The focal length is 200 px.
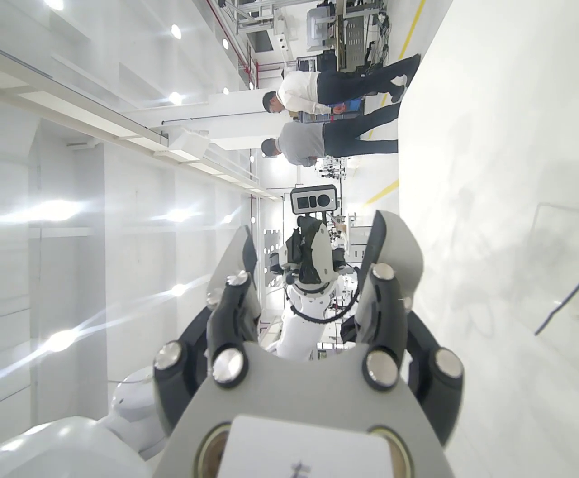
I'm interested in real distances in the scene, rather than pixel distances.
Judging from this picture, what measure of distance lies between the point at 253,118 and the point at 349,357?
494.6 cm

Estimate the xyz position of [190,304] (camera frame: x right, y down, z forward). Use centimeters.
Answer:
(-273.4, 190.4, 470.3)

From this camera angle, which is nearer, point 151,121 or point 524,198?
point 524,198

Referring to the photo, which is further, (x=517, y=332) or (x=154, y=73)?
(x=154, y=73)

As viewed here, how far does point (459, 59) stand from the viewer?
11.90 inches

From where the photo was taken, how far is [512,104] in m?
0.209

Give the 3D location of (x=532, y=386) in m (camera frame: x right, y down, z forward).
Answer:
(0.208, 0.151, 0.184)

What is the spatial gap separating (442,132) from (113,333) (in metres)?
4.972

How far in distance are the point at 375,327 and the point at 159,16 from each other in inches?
244.82

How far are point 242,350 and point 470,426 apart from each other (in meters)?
0.386

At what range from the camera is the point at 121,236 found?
3.599 meters

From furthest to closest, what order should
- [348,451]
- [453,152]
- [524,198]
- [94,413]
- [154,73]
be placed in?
[154,73], [94,413], [453,152], [524,198], [348,451]

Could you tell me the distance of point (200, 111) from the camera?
14.273 feet

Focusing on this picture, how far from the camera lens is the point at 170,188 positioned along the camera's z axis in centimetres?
455.0

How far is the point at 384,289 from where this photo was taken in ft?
0.257

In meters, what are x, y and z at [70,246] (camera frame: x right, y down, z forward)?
(-3.786, 0.375, 3.227)

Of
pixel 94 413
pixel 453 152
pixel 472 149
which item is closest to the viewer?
pixel 472 149

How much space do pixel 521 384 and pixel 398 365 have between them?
25.2 centimetres

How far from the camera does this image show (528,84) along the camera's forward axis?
190 millimetres

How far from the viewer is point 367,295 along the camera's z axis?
83 millimetres

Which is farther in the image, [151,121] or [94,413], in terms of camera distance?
[151,121]

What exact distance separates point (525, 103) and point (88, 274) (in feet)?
16.798

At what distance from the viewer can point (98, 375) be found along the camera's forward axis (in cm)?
318.8
